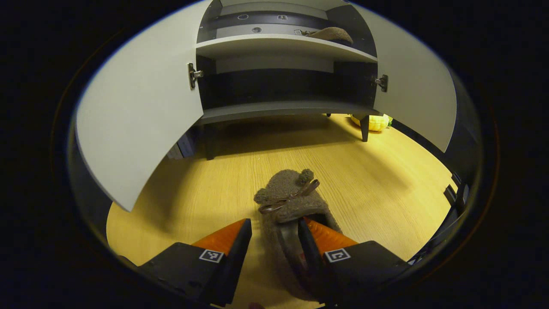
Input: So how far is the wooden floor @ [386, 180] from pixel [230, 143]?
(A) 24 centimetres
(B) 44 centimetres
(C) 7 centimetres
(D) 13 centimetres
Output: B
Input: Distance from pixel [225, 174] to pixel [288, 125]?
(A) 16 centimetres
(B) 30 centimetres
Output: B
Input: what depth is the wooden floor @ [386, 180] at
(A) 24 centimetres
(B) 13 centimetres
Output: A
